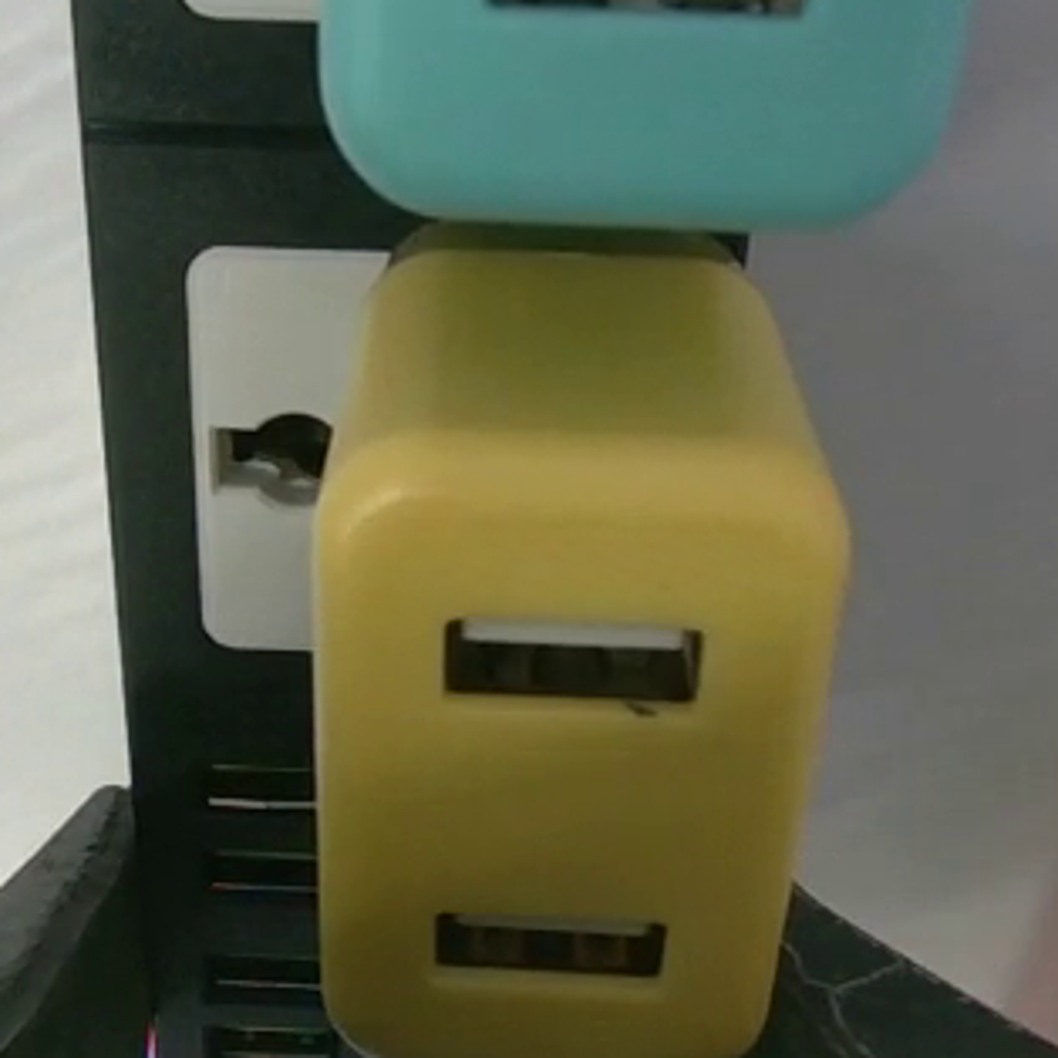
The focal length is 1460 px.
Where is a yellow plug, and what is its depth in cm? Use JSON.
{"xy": [581, 510], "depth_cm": 6.9}
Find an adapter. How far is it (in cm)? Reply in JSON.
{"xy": [641, 18], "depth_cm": 6.5}
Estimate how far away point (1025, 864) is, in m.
0.173
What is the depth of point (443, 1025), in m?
0.085
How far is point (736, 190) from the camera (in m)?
0.069
